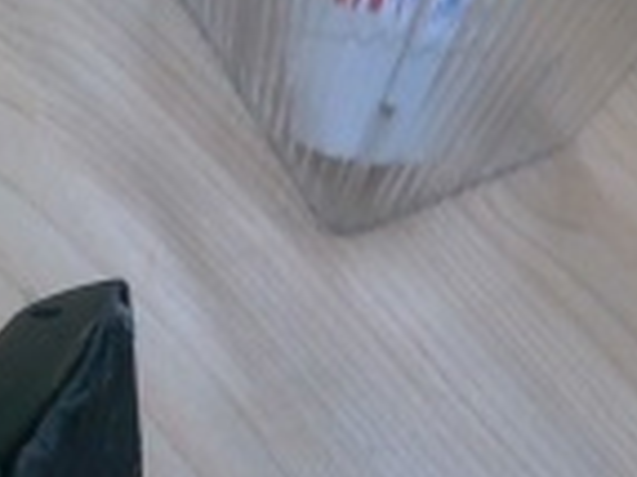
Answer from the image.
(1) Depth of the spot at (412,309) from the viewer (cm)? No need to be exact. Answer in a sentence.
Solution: The camera is separated from the spot at (412,309) by 22 centimeters.
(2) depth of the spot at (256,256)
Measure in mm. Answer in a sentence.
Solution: From the lens, the spot at (256,256) is about 219 millimeters away.
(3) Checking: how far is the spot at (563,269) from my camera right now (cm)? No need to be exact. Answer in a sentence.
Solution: Along the camera's viewing axis, the spot at (563,269) is 23 centimeters out.
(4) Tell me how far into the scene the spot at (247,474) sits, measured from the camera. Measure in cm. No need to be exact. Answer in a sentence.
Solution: In this image, the depth of the spot at (247,474) is roughly 19 centimeters.
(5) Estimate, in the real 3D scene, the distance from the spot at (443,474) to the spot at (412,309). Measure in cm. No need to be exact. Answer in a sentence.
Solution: The distance from the spot at (443,474) to the spot at (412,309) is 4 centimeters.
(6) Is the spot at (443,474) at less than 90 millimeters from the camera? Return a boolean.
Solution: false
